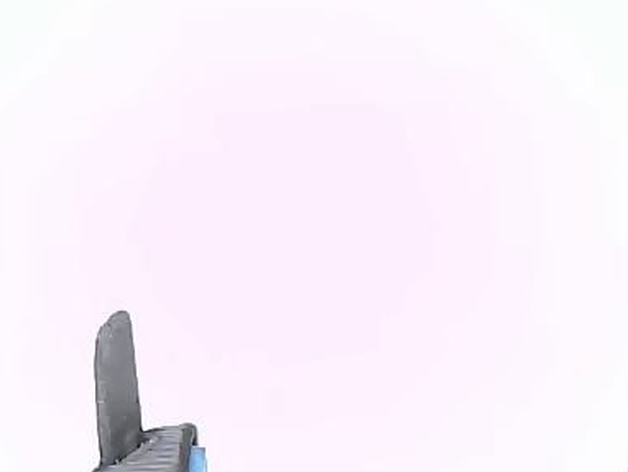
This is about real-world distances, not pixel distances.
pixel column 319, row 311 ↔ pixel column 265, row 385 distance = 3.5 cm
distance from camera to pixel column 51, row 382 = 39.5 cm
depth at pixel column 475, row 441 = 37.9 cm
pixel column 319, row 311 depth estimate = 40.9 cm
